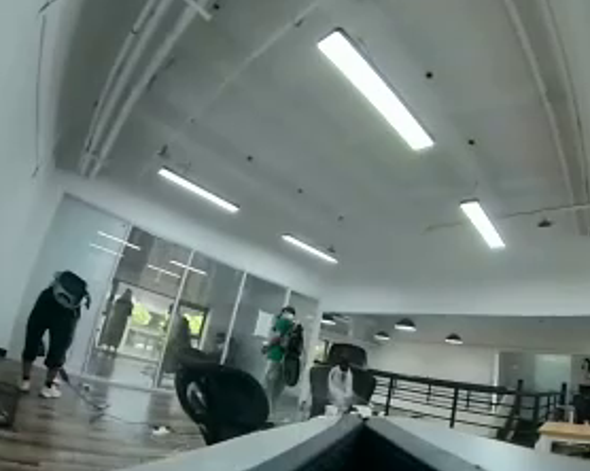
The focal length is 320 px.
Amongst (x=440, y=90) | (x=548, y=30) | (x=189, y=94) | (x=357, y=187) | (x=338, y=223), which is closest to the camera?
(x=548, y=30)

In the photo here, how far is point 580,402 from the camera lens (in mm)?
2971

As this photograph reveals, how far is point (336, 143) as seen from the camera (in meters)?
4.013

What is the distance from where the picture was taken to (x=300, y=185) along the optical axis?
5.294 metres

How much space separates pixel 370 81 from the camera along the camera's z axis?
6.493 feet

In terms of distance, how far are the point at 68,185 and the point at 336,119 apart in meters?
3.838

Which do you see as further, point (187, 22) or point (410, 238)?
point (410, 238)

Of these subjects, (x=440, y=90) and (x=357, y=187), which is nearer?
(x=440, y=90)

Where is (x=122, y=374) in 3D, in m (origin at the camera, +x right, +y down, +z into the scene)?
(-2.645, 2.007, 4.377)

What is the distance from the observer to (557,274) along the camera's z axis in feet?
12.154

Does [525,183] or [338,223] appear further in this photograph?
[338,223]

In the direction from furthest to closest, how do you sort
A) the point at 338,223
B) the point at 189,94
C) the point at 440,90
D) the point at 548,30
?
1. the point at 338,223
2. the point at 189,94
3. the point at 440,90
4. the point at 548,30

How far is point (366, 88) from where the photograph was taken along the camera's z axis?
204.0 cm

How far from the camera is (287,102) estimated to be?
3.577 meters

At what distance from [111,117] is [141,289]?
8.678ft

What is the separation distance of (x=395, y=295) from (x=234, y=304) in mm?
3014

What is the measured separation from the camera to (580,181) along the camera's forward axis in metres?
2.743

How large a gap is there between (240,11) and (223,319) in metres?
4.619

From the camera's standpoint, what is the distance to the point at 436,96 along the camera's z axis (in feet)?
9.236

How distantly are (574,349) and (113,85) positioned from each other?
7.380 metres

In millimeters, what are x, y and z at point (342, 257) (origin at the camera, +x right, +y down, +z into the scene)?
(1068, 499, 7139)

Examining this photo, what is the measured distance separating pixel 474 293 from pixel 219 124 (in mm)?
4641

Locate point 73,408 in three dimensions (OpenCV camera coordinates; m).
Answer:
(-2.280, 1.649, 2.711)
